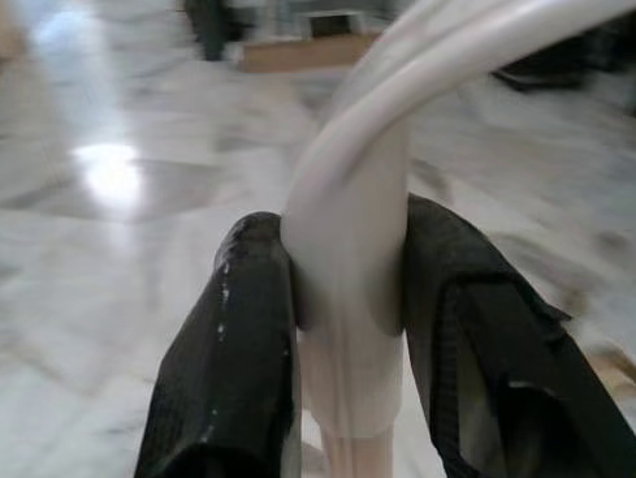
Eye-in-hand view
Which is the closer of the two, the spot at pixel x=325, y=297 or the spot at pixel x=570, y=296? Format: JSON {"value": "spot at pixel x=325, y=297"}
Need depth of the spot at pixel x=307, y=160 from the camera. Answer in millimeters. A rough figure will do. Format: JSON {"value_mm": 74}
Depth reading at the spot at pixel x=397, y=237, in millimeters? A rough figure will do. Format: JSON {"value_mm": 81}
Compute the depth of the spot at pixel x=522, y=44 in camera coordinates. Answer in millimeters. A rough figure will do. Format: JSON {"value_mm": 74}
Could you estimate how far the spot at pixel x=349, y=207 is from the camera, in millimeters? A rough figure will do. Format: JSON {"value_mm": 73}
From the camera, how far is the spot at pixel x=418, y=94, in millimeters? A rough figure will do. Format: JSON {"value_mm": 65}
